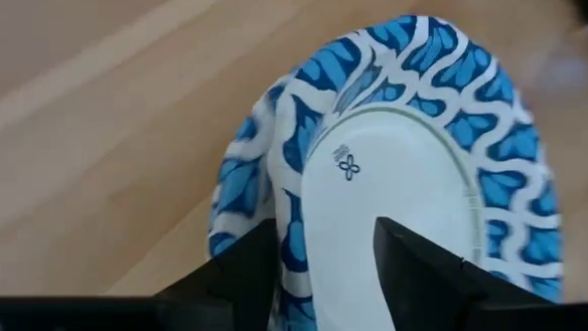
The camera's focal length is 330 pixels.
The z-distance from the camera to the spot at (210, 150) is 0.185m.
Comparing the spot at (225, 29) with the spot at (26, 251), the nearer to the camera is the spot at (26, 251).
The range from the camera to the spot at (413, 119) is 0.189m.
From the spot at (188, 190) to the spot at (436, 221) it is 0.148m.
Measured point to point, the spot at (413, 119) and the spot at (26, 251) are 0.206m apart.
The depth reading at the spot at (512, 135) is 0.191m.
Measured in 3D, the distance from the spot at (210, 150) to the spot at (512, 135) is 0.177m.
